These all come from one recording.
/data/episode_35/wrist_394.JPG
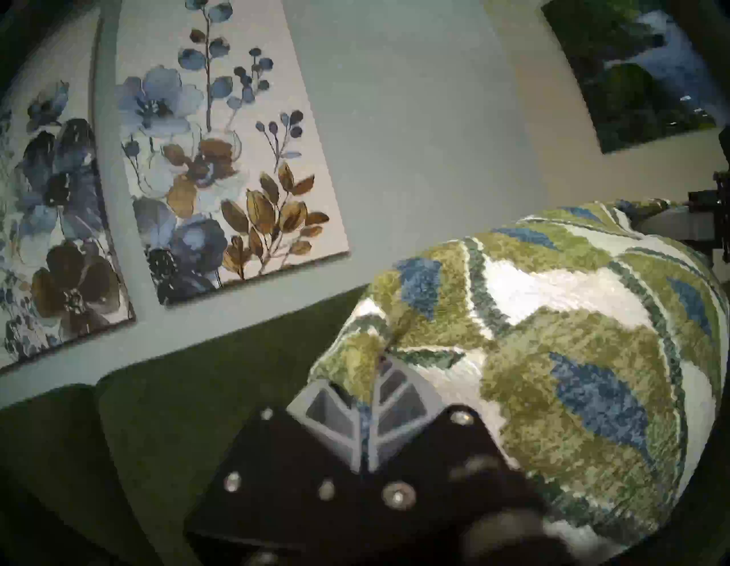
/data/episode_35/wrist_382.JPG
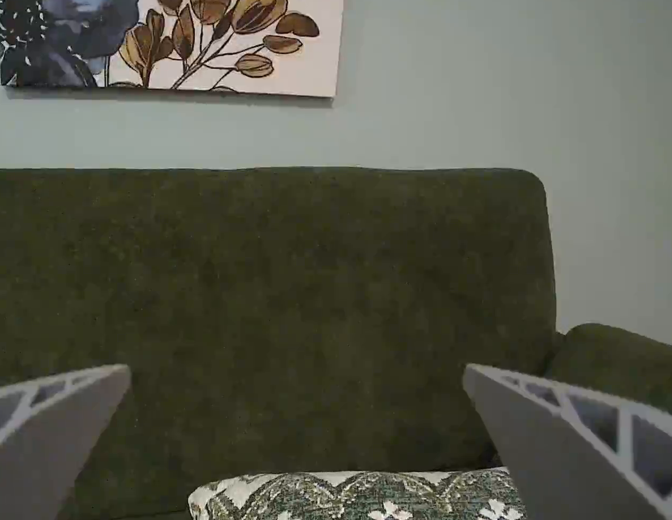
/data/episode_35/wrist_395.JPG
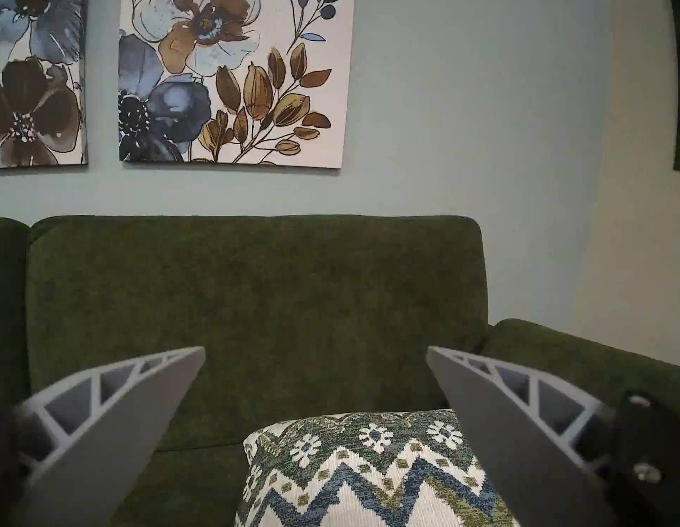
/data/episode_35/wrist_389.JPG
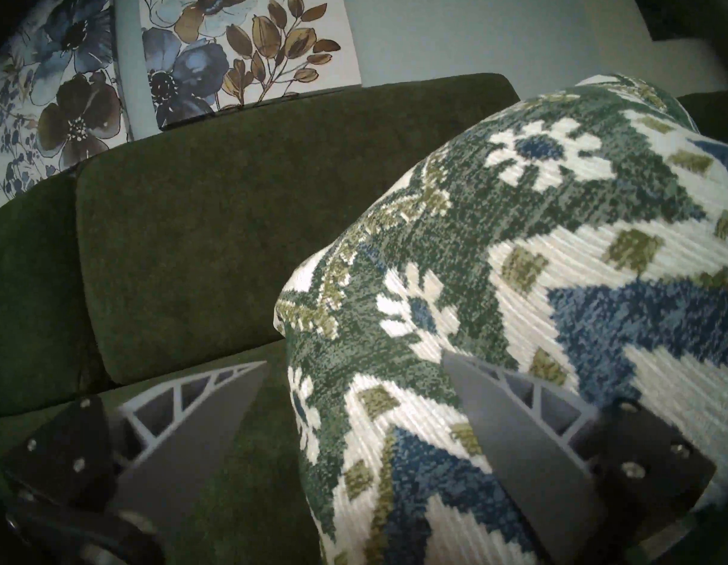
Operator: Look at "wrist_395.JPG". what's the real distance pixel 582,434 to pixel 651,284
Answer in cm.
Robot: The estimated distance from pixel 651,284 to pixel 582,434 is 166.6 centimeters.
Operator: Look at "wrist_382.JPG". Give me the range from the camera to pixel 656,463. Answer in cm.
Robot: Measured from the camera, pixel 656,463 is 7.5 centimeters away.
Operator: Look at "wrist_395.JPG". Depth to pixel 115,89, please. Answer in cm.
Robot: The estimated depth of pixel 115,89 from the camera is 77.8 centimeters.
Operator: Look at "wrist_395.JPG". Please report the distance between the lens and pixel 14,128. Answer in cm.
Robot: The z-distance from the camera to pixel 14,128 is 69.7 centimeters.
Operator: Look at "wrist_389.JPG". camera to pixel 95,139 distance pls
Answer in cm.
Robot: The depth of pixel 95,139 is 68.1 centimeters.
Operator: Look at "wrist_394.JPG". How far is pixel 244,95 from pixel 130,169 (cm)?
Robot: The distance of pixel 244,95 from pixel 130,169 is about 42.4 centimeters.
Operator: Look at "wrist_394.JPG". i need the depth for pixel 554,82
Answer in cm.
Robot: As far as I can tell, pixel 554,82 is 113.6 centimeters from the camera.
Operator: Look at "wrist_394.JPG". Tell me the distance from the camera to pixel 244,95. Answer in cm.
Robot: The distance from the camera to pixel 244,95 is 81.0 centimeters.
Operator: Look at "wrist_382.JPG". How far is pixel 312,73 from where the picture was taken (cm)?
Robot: The distance between the lens and pixel 312,73 is 97.7 centimeters.
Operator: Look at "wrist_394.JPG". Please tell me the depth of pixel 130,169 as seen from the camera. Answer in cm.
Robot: From the lens, pixel 130,169 is about 70.1 centimeters away.
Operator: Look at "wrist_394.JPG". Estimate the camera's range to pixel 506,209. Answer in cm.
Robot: Pixel 506,209 is at a depth of 127.2 centimeters.
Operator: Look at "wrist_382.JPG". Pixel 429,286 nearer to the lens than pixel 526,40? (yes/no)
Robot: yes
